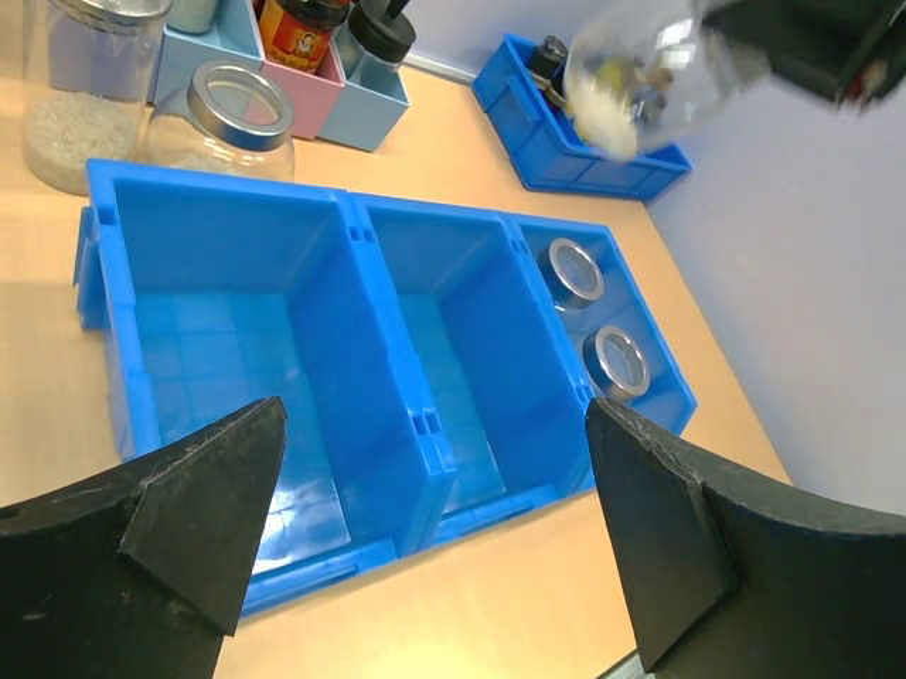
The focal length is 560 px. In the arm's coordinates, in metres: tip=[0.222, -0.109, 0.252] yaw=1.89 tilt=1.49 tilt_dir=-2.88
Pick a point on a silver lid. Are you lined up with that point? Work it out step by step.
Silver lid: at (224, 123)
Spot straight below the gripper: (214, 572)
Gap right in the picture: about -0.075 m
Gap up in the picture: about 0.249 m
Picture right, in the arm's axes = (cos(yaw), sin(yaw)) = (cos(1.89), sin(1.89)) = (-0.314, 0.949)
Picture up, in the arm's axes = (-sin(yaw), cos(yaw)) = (-0.949, -0.314)
Move = gap right * picture right + gap up * picture up = -0.075 * (-0.314, 0.949) + 0.249 * (-0.949, -0.314) = (-0.213, -0.149) m
New position = tip + move = (0.222, -0.109) + (-0.213, -0.149) = (0.009, -0.258) m
Length of the move = sqrt((-0.213)^2 + (-0.149)^2) = 0.260 m
Lined up (within 0.02 m)? 0.260 >= 0.02, so no
